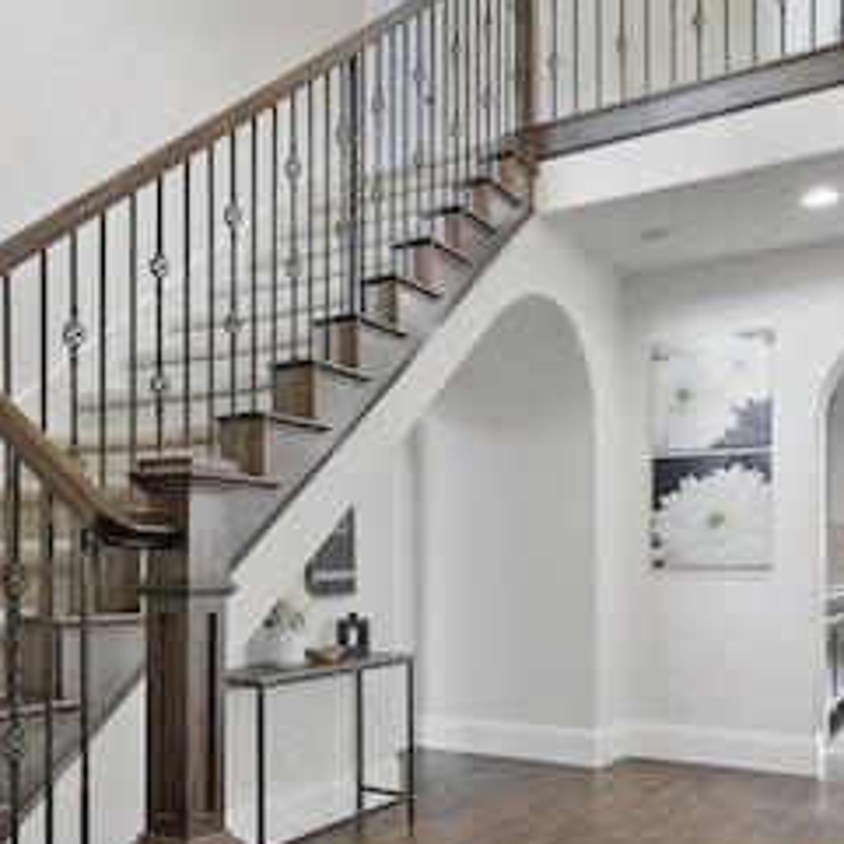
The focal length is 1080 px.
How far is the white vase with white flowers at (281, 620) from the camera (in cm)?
417.2
